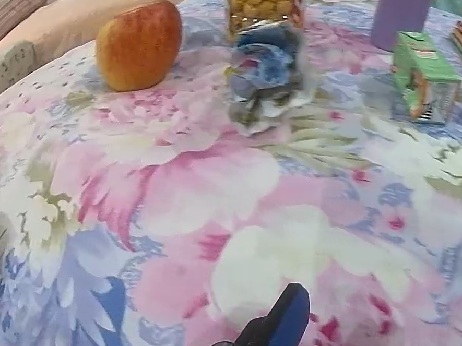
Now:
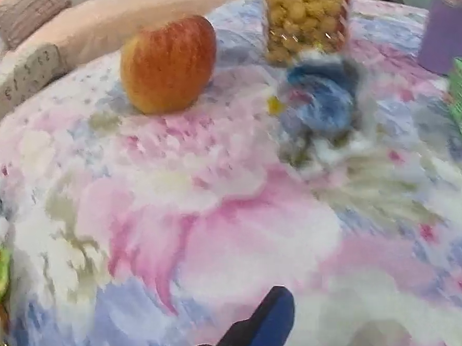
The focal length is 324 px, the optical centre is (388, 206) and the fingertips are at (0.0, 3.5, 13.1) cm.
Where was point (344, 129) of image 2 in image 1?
[287, 89]
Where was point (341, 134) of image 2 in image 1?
[284, 94]
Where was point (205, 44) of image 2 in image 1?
[172, 25]
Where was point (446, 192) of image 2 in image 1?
[383, 145]
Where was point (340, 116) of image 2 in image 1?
[282, 76]
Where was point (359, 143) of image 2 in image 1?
[299, 100]
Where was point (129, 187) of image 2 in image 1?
[99, 149]
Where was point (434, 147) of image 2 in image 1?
[377, 111]
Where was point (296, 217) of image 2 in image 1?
[242, 165]
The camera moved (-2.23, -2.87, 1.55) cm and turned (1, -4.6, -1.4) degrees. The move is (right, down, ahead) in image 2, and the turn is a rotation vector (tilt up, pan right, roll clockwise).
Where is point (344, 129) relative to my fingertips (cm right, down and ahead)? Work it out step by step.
Match in image 1: (287, 89)
Lens distortion: too large to triangulate
Depth ≈ 18.3 cm
Right of the camera = (x − centre x) × depth / focal length = (344 − 388) × 18.3 / 324 = -2.5 cm
Down from the camera = (y − centre y) × depth / focal length = (129 − 206) × 18.3 / 324 = -4.3 cm
From the fingertips = (right, down, depth) − fingertips = (-2.5, -4.3, 18.3) − (0.0, 3.5, 13.1) = (-2.5, -7.8, 5.2) cm
Between the fingers? no
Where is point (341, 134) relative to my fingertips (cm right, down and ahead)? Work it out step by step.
Match in image 1: (284, 94)
Lens distortion: too large to triangulate
Depth ≈ 18.4 cm
Right of the camera = (x − centre x) × depth / focal length = (341 − 388) × 18.4 / 324 = -2.7 cm
Down from the camera = (y − centre y) × depth / focal length = (134 − 206) × 18.4 / 324 = -4.1 cm
From the fingertips = (right, down, depth) − fingertips = (-2.7, -4.1, 18.4) − (0.0, 3.5, 13.1) = (-2.7, -7.6, 5.3) cm
Between the fingers? no
